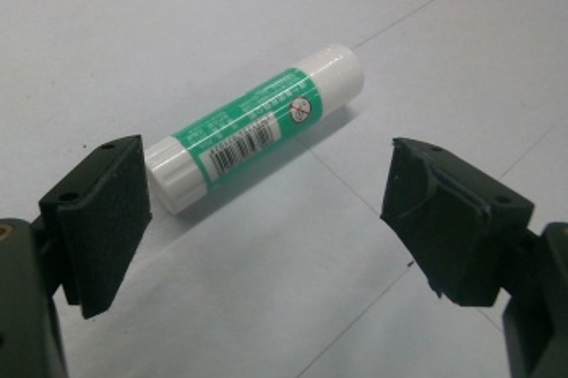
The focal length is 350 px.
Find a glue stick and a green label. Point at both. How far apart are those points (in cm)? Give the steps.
Glue stick: at (193, 159), depth ≈ 12.1 cm
Green label: at (263, 117), depth ≈ 13.0 cm
Difference across the image ≈ 2.9 cm
Depth difference = 13.0 - 12.1 = 0.9 cm
Straight-line distance = sqrt(difference across the image^2 + depth difference^2) = sqrt(2.9^2 + 0.9^2) = 3.0 cm
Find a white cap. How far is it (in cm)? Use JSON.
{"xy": [333, 67], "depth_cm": 14.2}
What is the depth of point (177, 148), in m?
0.122
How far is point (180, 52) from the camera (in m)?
0.180
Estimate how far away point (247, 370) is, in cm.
11.2
